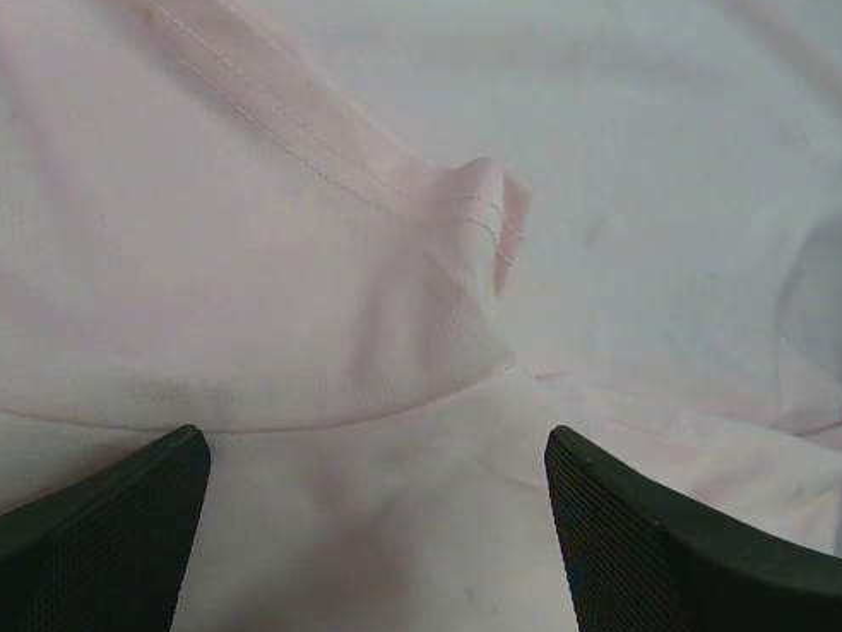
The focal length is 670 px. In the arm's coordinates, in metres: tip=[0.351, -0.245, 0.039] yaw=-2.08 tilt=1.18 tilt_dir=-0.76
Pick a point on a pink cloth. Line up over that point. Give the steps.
Pink cloth: at (361, 283)
Where the gripper would land: (332, 451)
Error right in the picture ≈ 0.006 m
Error up in the picture ≈ 0.045 m
Picture right, in the arm's axes = (cos(yaw), sin(yaw)) = (cos(-2.08), sin(-2.08)) = (-0.487, -0.873)
Picture up, in the arm's axes = (-sin(yaw), cos(yaw)) = (0.873, -0.487)
Move = error right · picture right + error up · picture up = 0.006 · (-0.487, -0.873) + 0.045 · (0.873, -0.487) = (0.036, -0.027) m
Target = tip + move = (0.351, -0.245) + (0.036, -0.027) = (0.387, -0.272) m
Distance to move = √(0.036² + (-0.027)²) = 0.045 m
Lined up already (within 0.02 m)? 0.045 ≥ 0.02, so no
